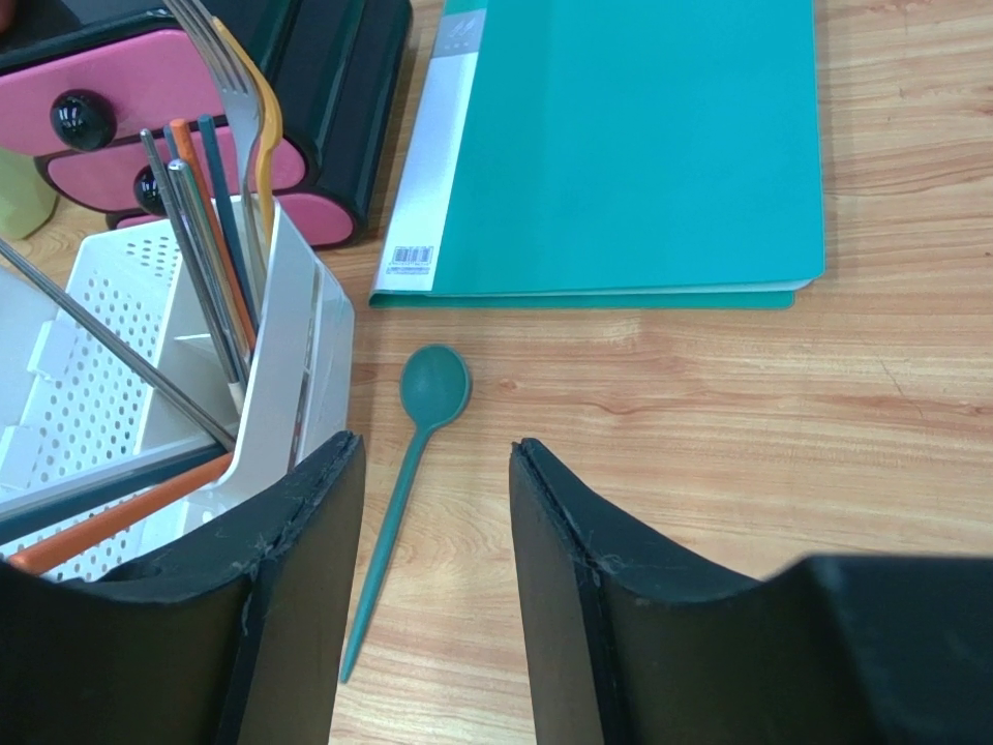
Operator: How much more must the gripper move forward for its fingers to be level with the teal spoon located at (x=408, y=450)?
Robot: 4.5 inches
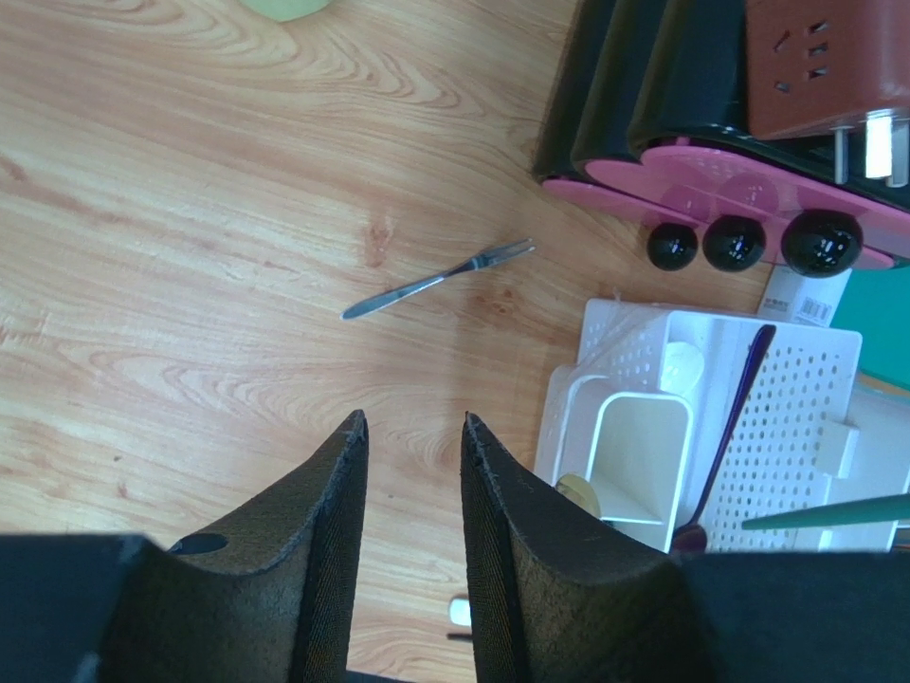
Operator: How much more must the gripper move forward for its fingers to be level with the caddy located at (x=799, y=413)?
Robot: 4.7 inches
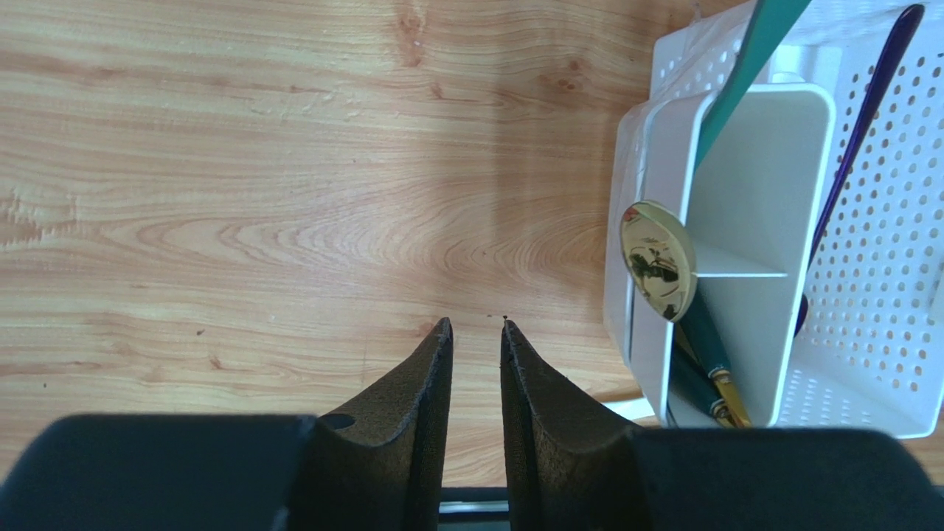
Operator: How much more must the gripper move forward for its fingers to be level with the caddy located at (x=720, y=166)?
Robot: 3.3 inches
